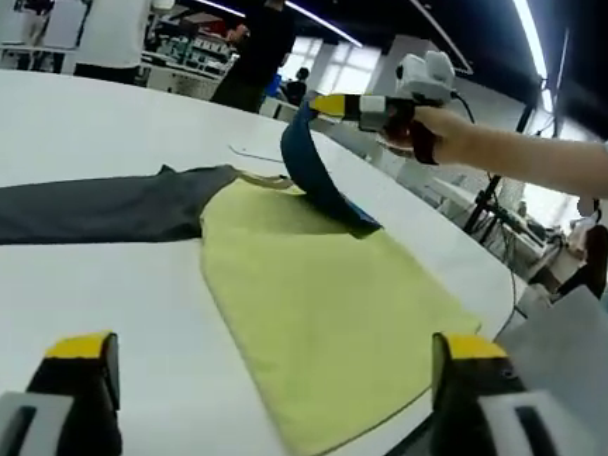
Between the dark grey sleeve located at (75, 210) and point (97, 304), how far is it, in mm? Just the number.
123
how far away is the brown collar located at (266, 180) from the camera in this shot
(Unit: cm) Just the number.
50.8
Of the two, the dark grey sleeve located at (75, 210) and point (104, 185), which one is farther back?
point (104, 185)
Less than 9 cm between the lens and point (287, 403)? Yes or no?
No
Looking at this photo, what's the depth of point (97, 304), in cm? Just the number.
17.0
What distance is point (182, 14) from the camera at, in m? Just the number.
4.674
